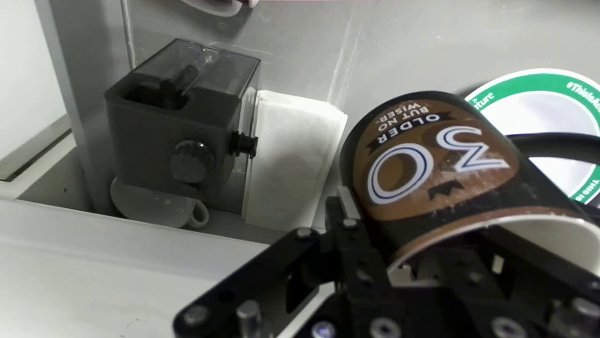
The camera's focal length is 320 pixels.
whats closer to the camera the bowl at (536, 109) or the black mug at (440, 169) black mug
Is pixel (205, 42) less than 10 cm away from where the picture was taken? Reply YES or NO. NO
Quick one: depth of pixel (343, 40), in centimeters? 31.0
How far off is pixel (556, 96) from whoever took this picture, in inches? 11.3
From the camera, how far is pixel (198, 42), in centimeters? 32.4
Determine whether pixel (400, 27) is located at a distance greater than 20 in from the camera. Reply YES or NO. NO
